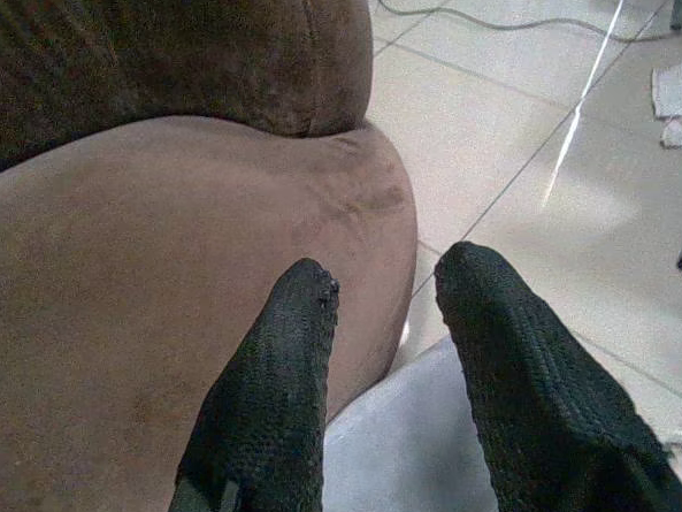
please estimate depth for the point at (457,261)
The point at (457,261) lies at roughly 9.9 cm from the camera.
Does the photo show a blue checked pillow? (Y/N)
N
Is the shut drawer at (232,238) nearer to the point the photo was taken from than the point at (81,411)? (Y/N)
I can't answer that: there isn't a shut drawer in the photo.
need distance the point at (614,71) to the point at (645,172)
Taking depth into account, the point at (614,71) and the point at (645,172) are 35.9 cm apart.
Of the point at (598,65) and the sofa seat at (130,274), which one is farther from the camera?
Of the sofa seat at (130,274) and the point at (598,65), the more remote from the camera is the point at (598,65).
